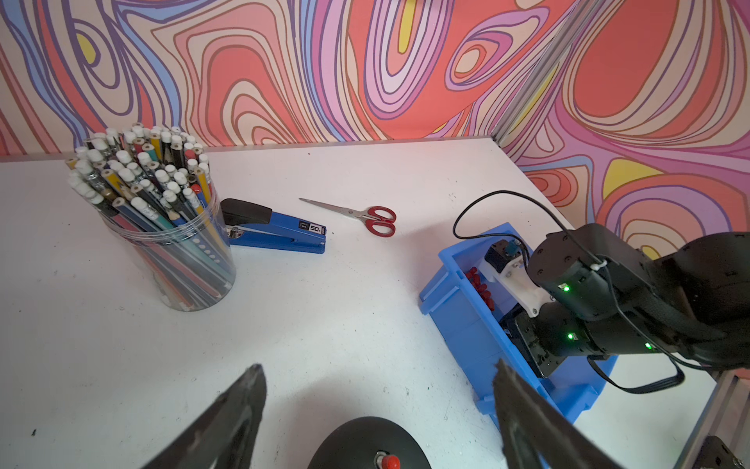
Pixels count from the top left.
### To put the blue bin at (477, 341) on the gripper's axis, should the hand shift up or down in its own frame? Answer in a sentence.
In gripper coordinates, pointing straight at the blue bin at (477, 341) requires the gripper to move down.

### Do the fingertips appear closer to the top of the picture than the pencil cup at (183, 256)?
Nope.

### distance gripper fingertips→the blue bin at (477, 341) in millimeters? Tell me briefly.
approx 284 millimetres

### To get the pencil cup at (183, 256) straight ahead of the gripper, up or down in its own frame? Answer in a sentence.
To aim directly at the pencil cup at (183, 256), the end effector must shift, in its own frame, down.

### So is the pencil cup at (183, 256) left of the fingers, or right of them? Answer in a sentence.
I'd say left.

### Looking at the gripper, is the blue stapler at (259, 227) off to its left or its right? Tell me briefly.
Left, judging by the image.

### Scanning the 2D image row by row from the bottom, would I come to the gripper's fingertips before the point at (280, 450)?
Nope.

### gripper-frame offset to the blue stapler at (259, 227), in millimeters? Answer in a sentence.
Go 164 millimetres to the left, 73 millimetres down and 266 millimetres forward.

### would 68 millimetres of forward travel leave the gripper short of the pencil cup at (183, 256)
Yep

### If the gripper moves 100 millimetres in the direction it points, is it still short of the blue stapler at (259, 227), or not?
Yep

